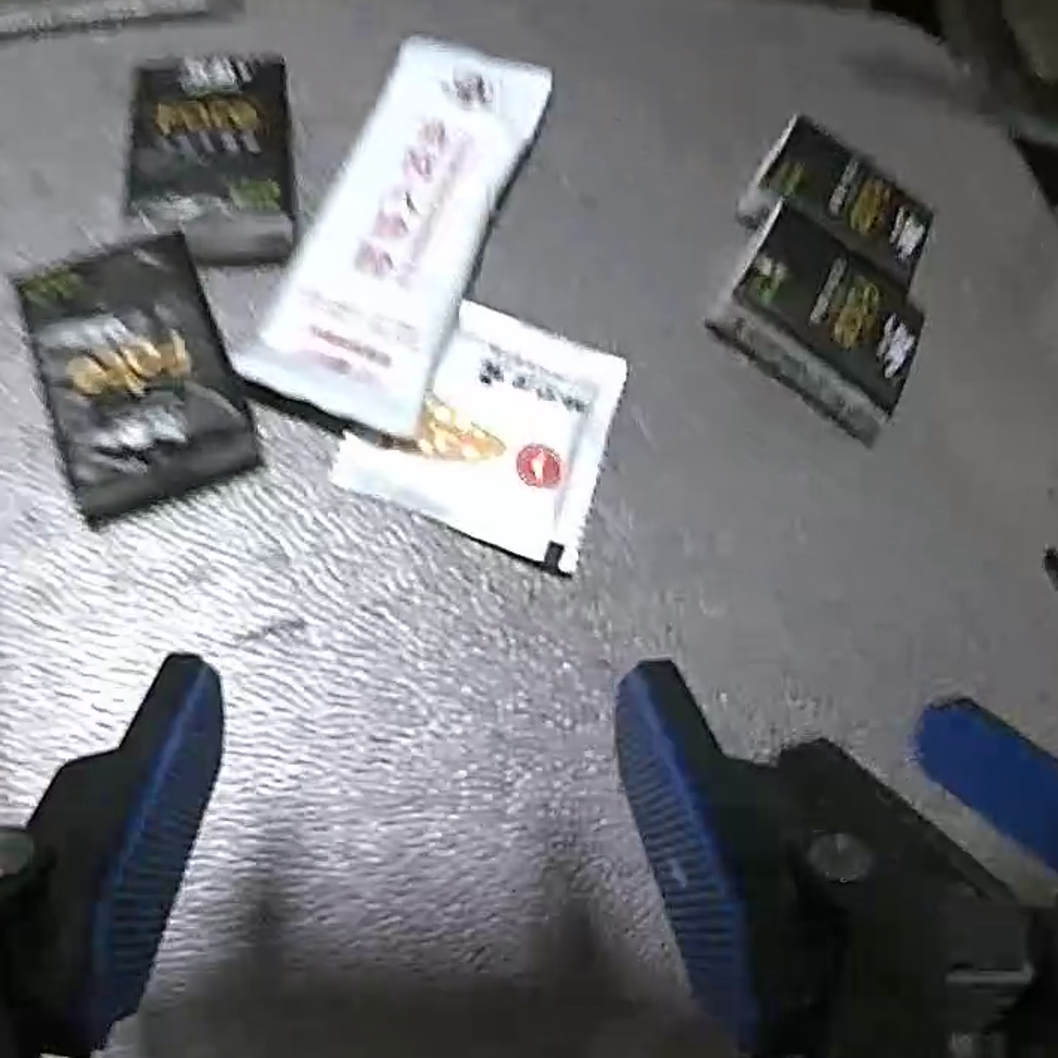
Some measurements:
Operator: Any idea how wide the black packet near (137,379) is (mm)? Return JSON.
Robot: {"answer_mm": 46}
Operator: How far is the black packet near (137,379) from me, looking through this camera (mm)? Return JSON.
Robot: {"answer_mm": 209}
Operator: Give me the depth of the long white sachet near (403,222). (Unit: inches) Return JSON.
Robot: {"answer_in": 9.9}
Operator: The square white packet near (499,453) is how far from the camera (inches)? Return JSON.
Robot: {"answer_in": 9.2}
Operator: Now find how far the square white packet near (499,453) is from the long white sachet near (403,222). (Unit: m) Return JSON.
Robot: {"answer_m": 0.071}
